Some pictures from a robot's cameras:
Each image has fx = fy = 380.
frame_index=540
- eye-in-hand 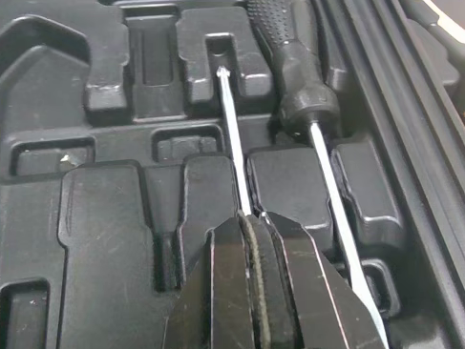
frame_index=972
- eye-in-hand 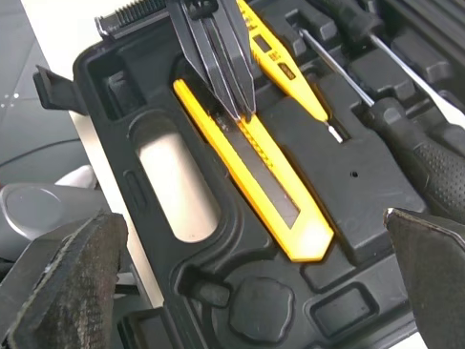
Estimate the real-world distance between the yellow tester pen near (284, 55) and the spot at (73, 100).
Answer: 12 cm
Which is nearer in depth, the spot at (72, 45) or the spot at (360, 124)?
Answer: The spot at (360, 124)
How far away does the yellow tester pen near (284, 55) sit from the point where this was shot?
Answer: 21 cm
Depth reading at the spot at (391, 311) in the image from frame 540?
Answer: 10 cm
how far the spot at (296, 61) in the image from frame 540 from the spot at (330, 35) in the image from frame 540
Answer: 2 cm
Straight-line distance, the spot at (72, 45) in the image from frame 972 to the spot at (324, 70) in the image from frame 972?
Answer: 19 cm
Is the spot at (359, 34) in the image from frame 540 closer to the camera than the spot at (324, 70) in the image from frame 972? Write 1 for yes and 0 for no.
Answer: 1
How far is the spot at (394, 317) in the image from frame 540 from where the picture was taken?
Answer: 10 cm
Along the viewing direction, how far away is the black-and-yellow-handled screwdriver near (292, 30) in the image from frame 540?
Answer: 14 cm
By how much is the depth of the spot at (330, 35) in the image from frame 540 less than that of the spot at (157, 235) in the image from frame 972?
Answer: 3 cm
